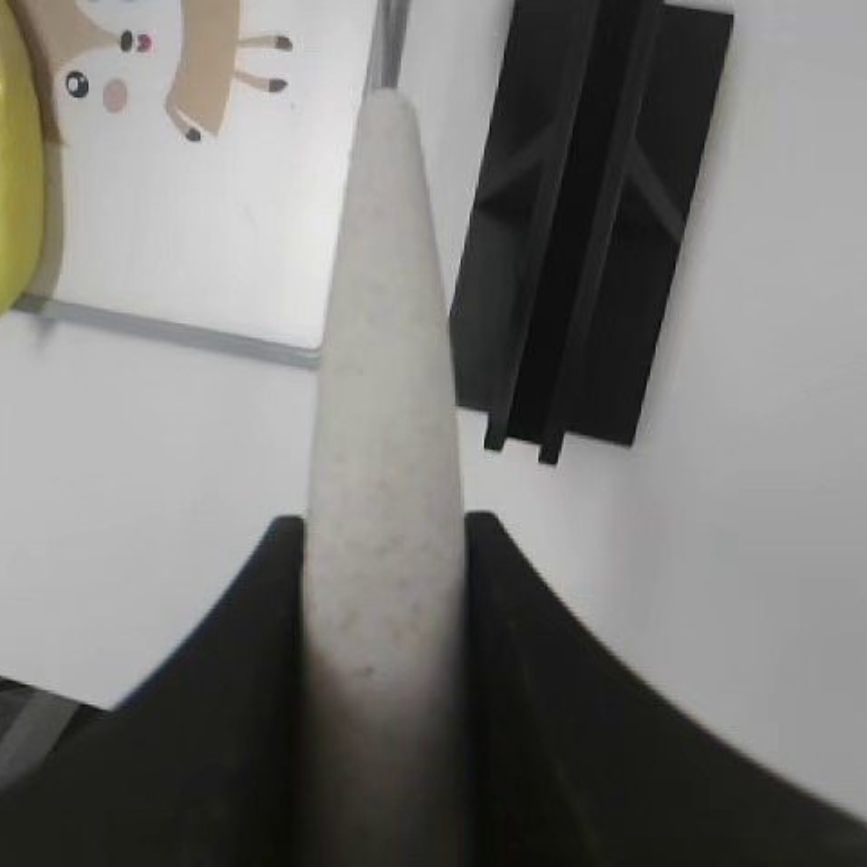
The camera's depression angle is 79 degrees.
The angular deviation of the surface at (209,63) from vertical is 90 degrees.
